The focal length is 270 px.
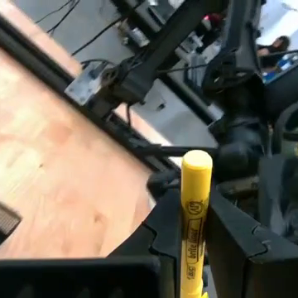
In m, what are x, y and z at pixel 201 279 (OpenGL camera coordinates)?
(0.021, -0.051, -0.103)

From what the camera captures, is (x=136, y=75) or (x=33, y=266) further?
(x=136, y=75)

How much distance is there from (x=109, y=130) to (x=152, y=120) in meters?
2.450

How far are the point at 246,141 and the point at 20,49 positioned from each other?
0.523 metres

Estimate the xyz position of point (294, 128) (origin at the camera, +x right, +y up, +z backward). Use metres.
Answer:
(0.151, 0.022, -0.269)

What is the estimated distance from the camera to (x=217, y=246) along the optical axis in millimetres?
79

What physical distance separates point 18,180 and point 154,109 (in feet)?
9.554

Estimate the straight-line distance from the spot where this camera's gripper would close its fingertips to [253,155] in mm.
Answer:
154

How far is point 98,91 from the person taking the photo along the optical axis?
2.061 feet

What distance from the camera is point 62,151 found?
510mm

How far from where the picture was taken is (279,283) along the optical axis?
4.4 centimetres

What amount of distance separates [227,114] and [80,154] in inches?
12.88

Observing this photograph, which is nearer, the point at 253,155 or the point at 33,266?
the point at 33,266

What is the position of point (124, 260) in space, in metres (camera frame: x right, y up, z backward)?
(-0.003, -0.015, -0.036)

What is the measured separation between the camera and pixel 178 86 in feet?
3.598

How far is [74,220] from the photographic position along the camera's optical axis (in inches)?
17.36

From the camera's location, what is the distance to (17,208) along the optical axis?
1.266ft

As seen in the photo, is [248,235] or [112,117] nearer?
[248,235]

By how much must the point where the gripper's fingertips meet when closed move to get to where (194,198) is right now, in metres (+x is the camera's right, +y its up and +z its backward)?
(-0.002, 0.004, 0.023)

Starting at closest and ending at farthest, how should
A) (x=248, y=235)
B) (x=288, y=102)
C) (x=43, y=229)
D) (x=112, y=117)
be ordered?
(x=248, y=235), (x=288, y=102), (x=43, y=229), (x=112, y=117)

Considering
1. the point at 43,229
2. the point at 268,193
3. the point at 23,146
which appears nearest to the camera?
the point at 268,193

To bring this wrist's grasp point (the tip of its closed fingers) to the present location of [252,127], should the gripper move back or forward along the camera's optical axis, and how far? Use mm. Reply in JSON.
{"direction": "forward", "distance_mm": 166}

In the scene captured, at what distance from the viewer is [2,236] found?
0.345m

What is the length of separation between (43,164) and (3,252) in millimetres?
161

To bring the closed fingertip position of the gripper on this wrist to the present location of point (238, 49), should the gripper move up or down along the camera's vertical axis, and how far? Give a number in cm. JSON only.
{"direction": "up", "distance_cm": 14.9}

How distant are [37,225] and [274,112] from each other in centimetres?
35.0

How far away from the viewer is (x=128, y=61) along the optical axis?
22.29 inches
